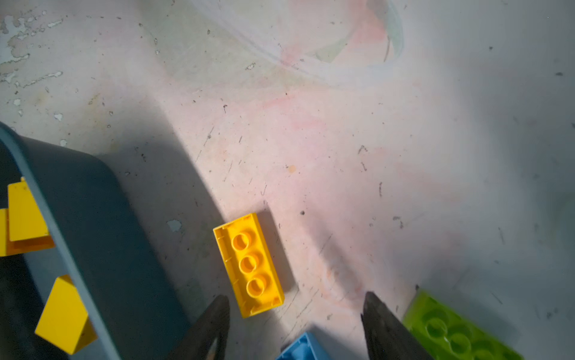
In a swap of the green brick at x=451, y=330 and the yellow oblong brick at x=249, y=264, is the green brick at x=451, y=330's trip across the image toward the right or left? Left.
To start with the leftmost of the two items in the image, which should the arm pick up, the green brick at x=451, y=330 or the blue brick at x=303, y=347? The blue brick.
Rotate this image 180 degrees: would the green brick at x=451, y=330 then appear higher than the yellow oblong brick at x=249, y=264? Yes.
